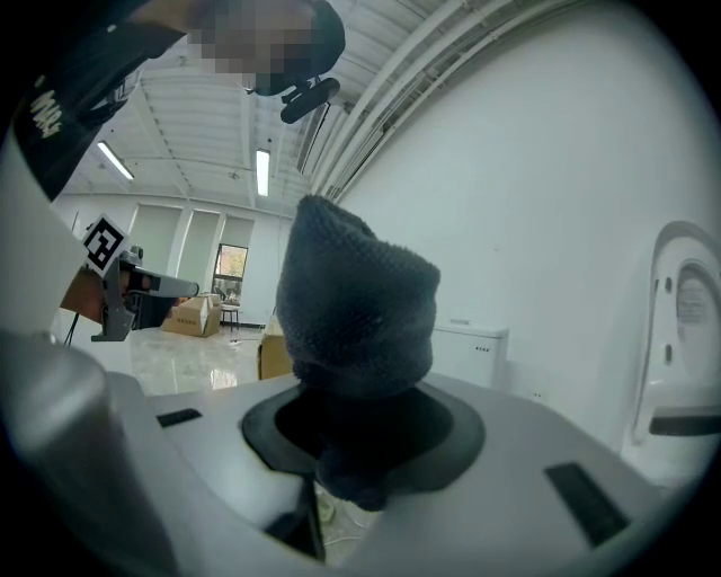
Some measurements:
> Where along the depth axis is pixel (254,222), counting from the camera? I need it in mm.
3474 millimetres
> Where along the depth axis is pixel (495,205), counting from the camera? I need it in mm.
629 millimetres
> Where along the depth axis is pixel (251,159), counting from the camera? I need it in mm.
1970 millimetres
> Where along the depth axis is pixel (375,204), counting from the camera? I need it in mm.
1609 millimetres
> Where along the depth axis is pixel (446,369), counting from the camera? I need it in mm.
545 millimetres
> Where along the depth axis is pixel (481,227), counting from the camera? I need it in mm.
690 millimetres
